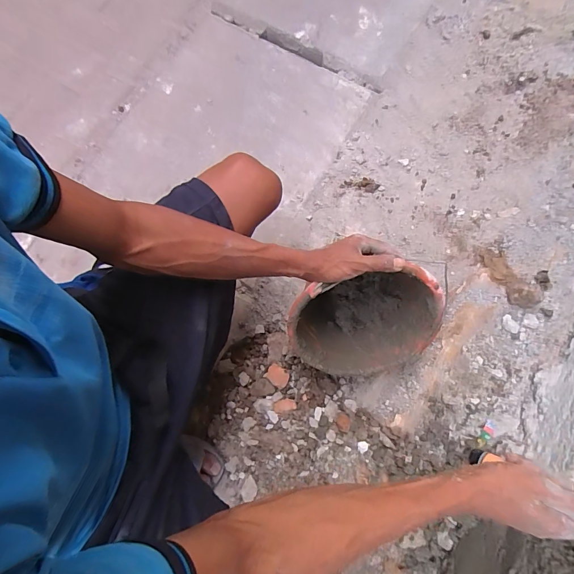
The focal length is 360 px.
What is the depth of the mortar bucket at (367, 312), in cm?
63.2
